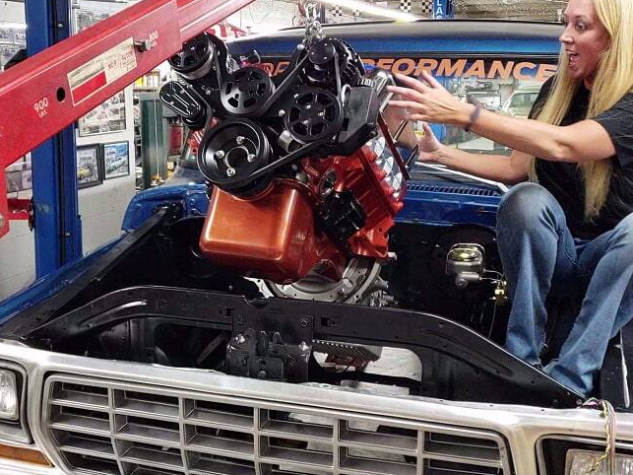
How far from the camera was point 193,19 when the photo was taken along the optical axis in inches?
53.5

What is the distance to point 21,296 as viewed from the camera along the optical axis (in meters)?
1.96

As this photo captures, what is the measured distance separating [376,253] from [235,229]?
50 cm

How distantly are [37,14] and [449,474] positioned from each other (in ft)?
7.22

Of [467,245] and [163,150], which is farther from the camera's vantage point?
[163,150]

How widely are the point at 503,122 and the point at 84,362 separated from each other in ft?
3.60

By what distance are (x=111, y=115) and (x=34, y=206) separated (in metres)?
1.95

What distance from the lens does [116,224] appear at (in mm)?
4801

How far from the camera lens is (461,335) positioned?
1485mm

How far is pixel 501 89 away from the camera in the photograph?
2.48 metres

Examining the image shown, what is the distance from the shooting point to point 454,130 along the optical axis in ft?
8.25

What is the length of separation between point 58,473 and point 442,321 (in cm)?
96

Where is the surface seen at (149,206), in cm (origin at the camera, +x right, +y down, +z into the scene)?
(-57, -11, 238)

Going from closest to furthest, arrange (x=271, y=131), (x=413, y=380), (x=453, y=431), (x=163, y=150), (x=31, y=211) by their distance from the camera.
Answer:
(x=453, y=431), (x=271, y=131), (x=413, y=380), (x=31, y=211), (x=163, y=150)

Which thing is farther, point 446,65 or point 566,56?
point 446,65

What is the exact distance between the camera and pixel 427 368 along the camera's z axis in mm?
1572

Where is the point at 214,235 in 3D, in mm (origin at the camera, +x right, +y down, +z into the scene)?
(-237, -6, 1611)

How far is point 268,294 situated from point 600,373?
92cm

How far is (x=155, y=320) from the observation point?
1760mm

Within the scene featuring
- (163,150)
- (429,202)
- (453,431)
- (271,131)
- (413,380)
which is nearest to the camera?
(453,431)

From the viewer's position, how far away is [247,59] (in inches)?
71.1

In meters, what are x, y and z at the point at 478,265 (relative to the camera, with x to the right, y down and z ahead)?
(0.48, 0.08, 2.08)

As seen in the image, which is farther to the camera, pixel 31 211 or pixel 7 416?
pixel 31 211
